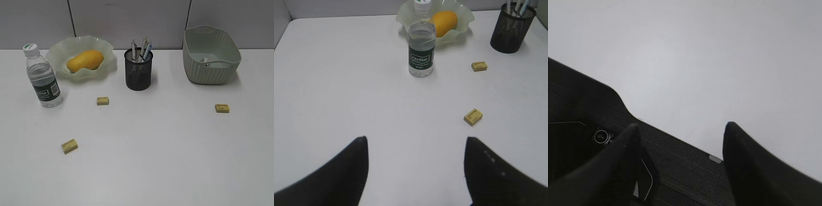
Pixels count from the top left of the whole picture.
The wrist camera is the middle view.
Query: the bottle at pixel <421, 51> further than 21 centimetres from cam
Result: Yes.
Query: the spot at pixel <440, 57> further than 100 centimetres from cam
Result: No.
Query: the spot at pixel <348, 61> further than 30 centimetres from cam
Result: Yes.
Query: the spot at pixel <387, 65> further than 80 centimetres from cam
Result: No.
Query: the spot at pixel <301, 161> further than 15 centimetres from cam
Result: Yes.
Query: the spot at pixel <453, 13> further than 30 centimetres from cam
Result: Yes.
